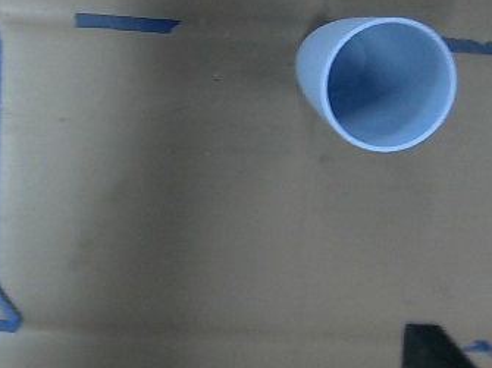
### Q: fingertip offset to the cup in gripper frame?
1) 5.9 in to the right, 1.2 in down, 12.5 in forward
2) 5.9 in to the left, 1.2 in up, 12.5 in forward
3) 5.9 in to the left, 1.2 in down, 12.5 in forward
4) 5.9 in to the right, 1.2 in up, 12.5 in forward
4

